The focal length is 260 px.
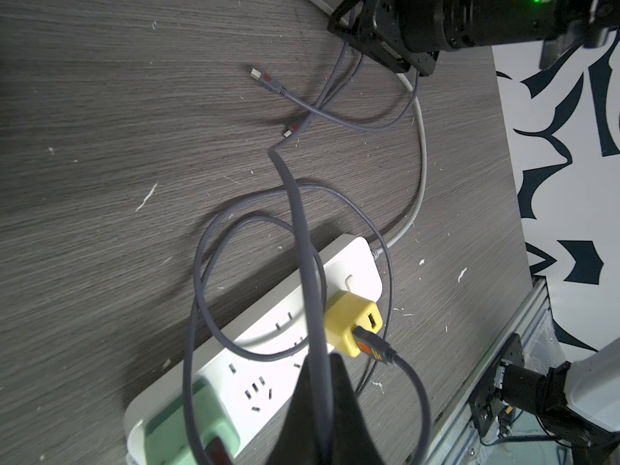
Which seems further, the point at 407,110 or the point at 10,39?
the point at 407,110

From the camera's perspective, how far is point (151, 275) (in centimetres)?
19.2

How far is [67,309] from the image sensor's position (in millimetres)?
168

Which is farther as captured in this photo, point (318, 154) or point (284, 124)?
point (318, 154)

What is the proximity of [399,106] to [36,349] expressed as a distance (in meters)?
0.41

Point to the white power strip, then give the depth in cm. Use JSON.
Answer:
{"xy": [261, 367], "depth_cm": 20.4}

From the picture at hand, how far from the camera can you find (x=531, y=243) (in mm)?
641

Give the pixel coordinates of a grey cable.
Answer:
(301, 241)

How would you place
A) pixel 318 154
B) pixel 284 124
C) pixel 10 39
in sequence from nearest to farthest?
pixel 10 39
pixel 284 124
pixel 318 154

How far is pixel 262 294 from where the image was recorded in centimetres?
23.7

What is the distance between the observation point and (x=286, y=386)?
21.6 cm

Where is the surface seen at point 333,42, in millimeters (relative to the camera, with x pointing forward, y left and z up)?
(289, -27, 203)

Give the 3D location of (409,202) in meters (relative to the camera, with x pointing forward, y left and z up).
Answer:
(0.358, -0.140, 0.040)

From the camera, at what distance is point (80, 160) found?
172 millimetres

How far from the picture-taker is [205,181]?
0.21m

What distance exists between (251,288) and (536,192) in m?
0.71

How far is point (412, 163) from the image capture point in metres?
0.36

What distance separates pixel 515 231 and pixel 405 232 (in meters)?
0.38

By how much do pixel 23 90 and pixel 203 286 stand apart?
156mm
